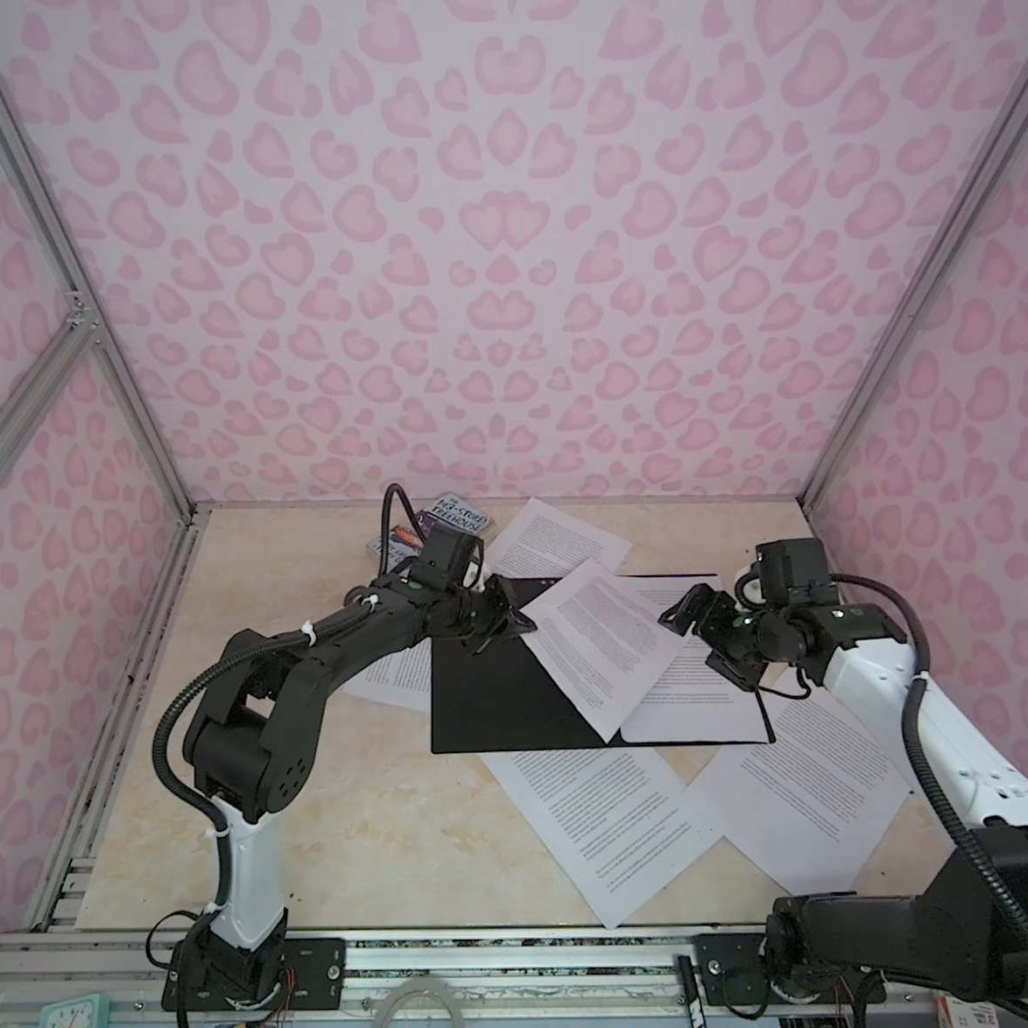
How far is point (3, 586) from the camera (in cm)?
80.7
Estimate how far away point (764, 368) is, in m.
1.066
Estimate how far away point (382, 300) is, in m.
0.971
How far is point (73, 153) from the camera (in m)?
0.815
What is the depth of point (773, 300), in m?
0.972
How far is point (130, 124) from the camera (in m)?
0.794
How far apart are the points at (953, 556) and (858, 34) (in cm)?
66.9
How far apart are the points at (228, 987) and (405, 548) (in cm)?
66.6
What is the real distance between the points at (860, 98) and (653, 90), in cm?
24.7
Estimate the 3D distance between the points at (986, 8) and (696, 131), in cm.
30.8
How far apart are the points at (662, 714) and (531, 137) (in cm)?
79.2
